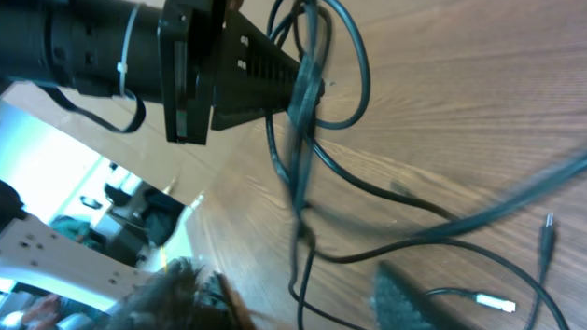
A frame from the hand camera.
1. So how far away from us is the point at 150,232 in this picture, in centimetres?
348.4 centimetres
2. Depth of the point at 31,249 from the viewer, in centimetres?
33.4 centimetres
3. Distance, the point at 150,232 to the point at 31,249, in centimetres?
350.1 centimetres
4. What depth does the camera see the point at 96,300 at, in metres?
0.372 metres
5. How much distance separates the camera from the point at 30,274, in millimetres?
329 millimetres
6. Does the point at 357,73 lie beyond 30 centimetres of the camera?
yes
